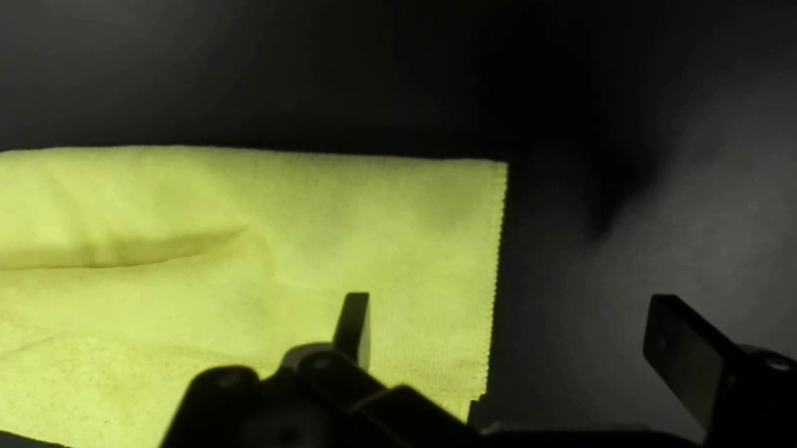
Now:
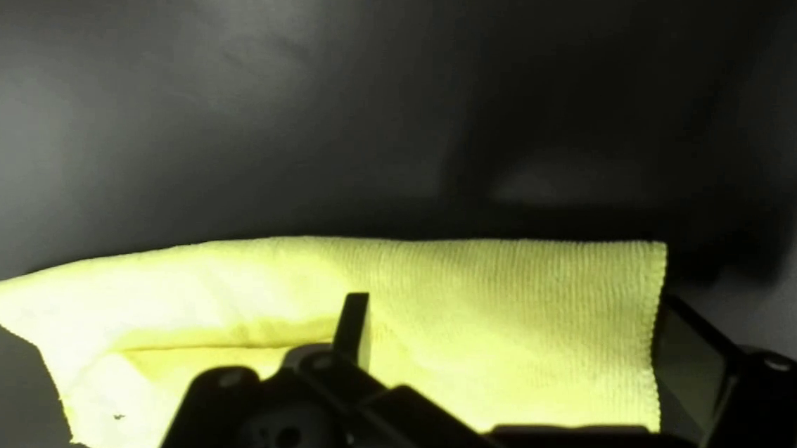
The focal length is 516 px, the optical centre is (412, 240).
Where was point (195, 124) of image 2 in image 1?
[50, 15]
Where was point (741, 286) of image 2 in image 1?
[559, 214]
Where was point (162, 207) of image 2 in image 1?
out of view
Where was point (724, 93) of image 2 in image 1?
[558, 48]
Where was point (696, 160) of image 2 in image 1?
[534, 103]
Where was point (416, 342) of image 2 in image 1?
[282, 260]
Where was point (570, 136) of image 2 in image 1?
[438, 71]
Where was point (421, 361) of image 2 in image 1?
[285, 280]
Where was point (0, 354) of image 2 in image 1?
out of view
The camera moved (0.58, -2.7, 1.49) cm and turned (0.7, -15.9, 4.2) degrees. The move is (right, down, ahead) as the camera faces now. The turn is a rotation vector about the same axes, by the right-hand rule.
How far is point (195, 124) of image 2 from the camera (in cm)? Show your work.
In image 1: (50, 15)
Lens distortion: small
With the camera's turn undone = (50, 15) rotated by (-0.7, 15.9, -4.2) degrees = (221, 71)
Shift in y = 71 - 124 = -53 px
Pixels from centre = 71 - 240 = -169 px
Depth = (focal length * move down - pixels from centre * move ahead) / shift = (516 * (-2.7) - (-169) * 1.49) / (-53) = (-1393.2 - (-251.81)) / (-53) = -1141.39 / (-53) = 21.5 cm
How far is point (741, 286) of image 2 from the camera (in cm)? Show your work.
In image 1: (559, 214)
Lens distortion: small
With the camera's turn undone = (559, 214) rotated by (-0.7, 15.9, -4.2) degrees = (729, 200)
Shift in y = 200 - 286 = -86 px
Pixels from centre = 200 - 240 = -40 px
Depth = (focal length * move down - pixels from centre * move ahead) / shift = (516 * (-2.7) - (-40) * 1.49) / (-86) = (-1393.2 - (-59.6)) / (-86) = -1333.6 / (-86) = 15.5 cm
